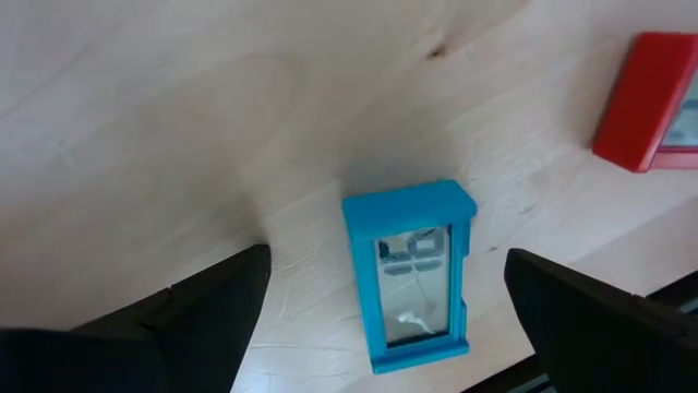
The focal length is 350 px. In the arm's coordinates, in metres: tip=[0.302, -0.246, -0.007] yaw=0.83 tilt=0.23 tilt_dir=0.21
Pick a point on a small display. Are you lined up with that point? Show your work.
Small display: at (412, 252)
Where the gripper would land: (384, 261)
Gap right in the image ~ 0.007 m
Gap up in the image ~ 0.006 m
Image right, in the arm's axes = (cos(yaw), sin(yaw)) = (cos(0.83), sin(0.83)) = (0.675, 0.738)
Image up, in the arm's axes = (-sin(yaw), cos(yaw)) = (-0.738, 0.675)
Move = gap right * image right + gap up * image up = 0.007 * (0.675, 0.738) + 0.006 * (-0.738, 0.675) = (0.000, 0.009) m
Target = tip + move = (0.302, -0.246) + (0.000, 0.009) = (0.302, -0.237) m
Distance to move = sqrt(0.000**2 + 0.009**2) = 0.009 m
Lined up (within 0.02 m)? 0.009 < 0.02, so yes
